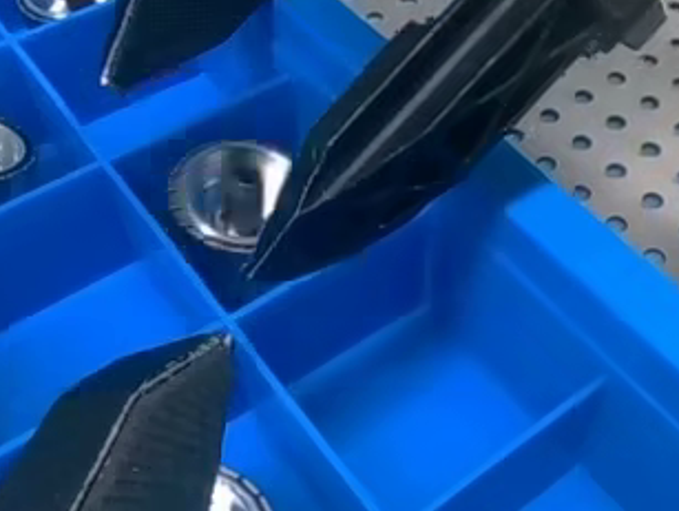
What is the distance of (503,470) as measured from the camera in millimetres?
164

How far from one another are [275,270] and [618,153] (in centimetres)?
14.3

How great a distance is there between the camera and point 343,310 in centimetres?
19.7

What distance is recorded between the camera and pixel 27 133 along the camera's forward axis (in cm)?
24.6

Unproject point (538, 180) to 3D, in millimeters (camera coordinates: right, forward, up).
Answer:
(41, 173, 15)

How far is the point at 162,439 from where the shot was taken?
0.273 feet

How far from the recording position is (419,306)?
0.214 meters

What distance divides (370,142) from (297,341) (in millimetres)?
57

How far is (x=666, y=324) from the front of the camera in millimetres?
151

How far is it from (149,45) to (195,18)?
12 millimetres

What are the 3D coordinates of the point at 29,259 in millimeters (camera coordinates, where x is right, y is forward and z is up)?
(-72, 211, -1)

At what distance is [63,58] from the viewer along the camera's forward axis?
24.8 cm

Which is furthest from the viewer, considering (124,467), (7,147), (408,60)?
(7,147)

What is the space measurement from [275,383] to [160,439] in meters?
0.087

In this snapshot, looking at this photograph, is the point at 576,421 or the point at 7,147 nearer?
the point at 576,421

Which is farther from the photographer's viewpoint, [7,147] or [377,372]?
[7,147]

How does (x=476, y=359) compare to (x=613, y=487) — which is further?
(x=476, y=359)

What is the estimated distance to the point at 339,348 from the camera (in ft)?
0.678

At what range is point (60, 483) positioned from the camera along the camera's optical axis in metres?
0.070

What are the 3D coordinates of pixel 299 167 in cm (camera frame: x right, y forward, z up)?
(-0.7, 16.3, 1.6)

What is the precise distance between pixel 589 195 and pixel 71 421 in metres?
0.205

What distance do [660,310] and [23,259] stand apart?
143mm

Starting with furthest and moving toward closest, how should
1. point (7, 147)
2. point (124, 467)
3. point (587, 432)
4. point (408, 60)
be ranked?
point (7, 147), point (587, 432), point (408, 60), point (124, 467)
